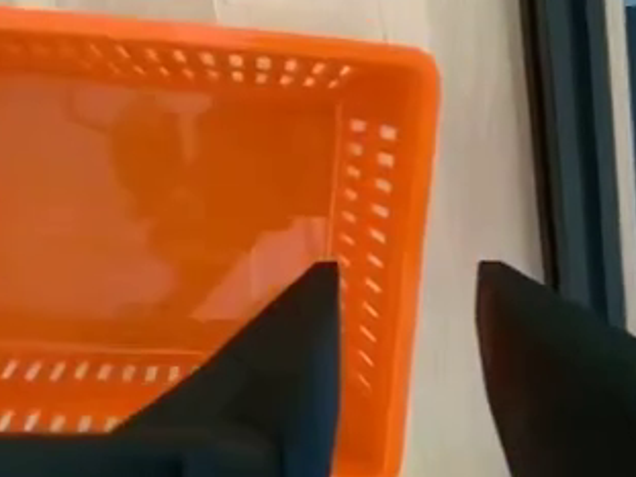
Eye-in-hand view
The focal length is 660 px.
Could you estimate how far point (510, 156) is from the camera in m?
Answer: Roughly 0.22 m
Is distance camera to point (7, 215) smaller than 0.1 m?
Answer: No
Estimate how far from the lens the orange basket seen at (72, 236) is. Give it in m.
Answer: Roughly 0.21 m
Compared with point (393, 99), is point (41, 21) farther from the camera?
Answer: No
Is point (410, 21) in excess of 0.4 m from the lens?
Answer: No
